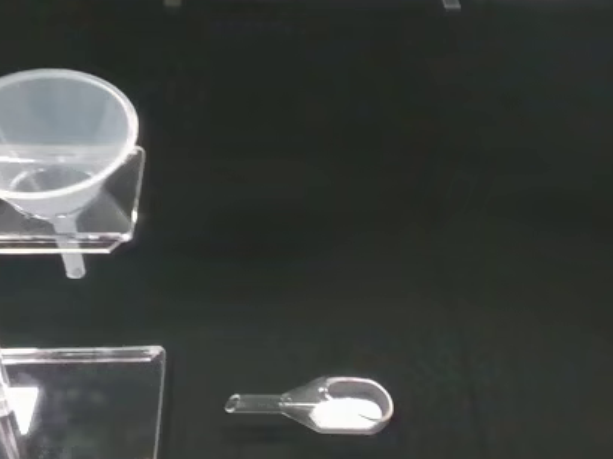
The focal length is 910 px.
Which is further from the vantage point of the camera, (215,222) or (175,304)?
(215,222)

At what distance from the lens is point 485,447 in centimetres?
58.0

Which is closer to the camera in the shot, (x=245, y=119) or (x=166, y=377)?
(x=166, y=377)

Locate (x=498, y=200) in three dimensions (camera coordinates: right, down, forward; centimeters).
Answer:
(16.2, -2.5, 76.5)

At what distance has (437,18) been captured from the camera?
0.993 meters

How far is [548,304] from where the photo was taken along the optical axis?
0.676 meters

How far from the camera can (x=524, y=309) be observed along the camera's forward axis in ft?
2.203

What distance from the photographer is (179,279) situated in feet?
2.227

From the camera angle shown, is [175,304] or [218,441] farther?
[175,304]

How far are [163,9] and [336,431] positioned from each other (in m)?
0.568

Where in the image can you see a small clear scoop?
[319, 406]

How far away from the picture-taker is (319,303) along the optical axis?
667mm

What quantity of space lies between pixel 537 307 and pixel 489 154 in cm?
18.7

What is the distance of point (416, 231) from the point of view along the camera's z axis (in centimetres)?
73.0

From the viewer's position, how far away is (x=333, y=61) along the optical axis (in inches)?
36.02

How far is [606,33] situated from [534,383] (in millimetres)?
508

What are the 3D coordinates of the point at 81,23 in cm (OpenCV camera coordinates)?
(-23.5, -21.6, 95.1)

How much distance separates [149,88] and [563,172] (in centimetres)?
38.8
